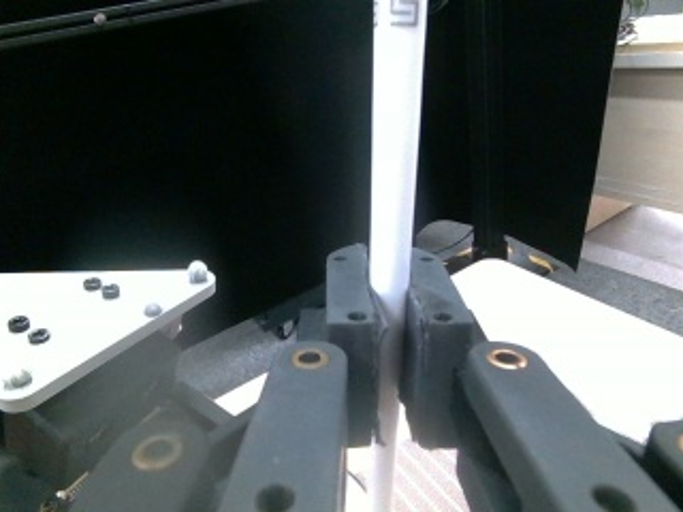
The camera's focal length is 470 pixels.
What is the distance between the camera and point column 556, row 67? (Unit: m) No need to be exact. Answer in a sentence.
The range from the camera to point column 556, row 67 is 1.2 metres.
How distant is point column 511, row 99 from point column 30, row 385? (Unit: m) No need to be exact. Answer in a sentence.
The distance separating point column 30, row 385 and point column 511, row 99 is roughly 1.5 metres.
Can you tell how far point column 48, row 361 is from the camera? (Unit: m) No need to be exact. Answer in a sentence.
Point column 48, row 361 lies at roughly 0.1 metres from the camera.
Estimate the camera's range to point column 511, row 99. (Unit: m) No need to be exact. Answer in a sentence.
The range from the camera to point column 511, row 99 is 1.4 metres.
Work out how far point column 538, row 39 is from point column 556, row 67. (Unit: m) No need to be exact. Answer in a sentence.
The straight-line distance between point column 538, row 39 and point column 556, row 67 is 0.1 metres.
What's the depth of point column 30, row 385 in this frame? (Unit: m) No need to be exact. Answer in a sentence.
Measured from the camera, point column 30, row 385 is 0.1 metres away.
